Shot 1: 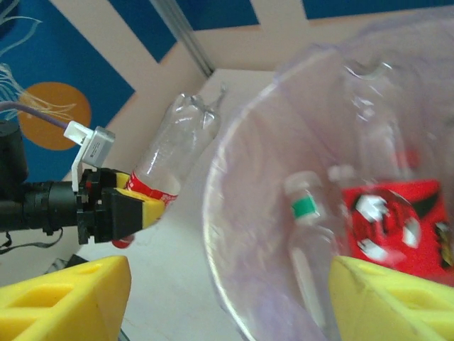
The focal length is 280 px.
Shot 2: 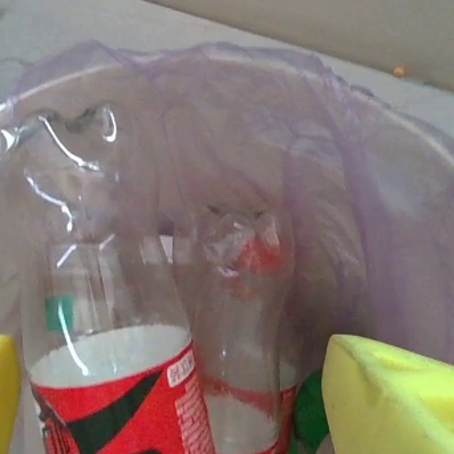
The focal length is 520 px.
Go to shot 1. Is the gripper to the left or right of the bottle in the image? left
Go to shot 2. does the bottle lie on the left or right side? left
